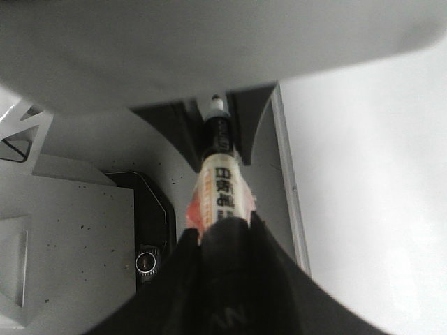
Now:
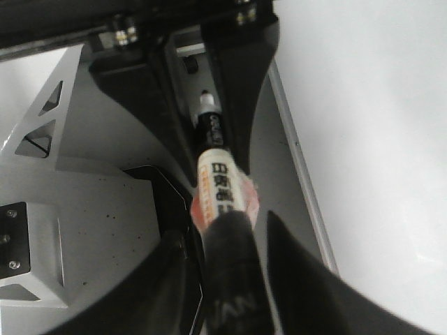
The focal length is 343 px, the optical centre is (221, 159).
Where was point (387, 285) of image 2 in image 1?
on the gripper
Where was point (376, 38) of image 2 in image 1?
[392, 96]
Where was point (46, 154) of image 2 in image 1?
[23, 158]
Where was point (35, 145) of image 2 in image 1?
[13, 148]
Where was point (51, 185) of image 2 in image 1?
[24, 192]
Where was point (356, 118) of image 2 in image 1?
[360, 175]
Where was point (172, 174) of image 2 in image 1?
[156, 183]
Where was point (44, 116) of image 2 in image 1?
[26, 121]
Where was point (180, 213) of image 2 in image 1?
[159, 226]
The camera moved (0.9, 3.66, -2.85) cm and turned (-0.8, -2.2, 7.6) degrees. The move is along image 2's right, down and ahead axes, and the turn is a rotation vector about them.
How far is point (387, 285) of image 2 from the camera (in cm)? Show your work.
In image 1: it moves with the camera, so can't triangulate
Depth ≈ 7.6 cm
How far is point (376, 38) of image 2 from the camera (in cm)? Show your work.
In image 1: (392, 96)
Lens distortion: small
Without the rotation = (392, 96) rotated by (0.8, 2.2, -7.6) degrees = (399, 66)
Parallax in y = 66 - 38 = 28 px
Pixels from centre = 66 - 159 = -93 px
Depth = (focal length · move down - pixels from centre · move ahead) / parallax = (343 · 3.66 - (-93) · (-2.85)) / 28 = (1255.38 - 265.05) / 28 = 990.33 / 28 = 35.4 cm
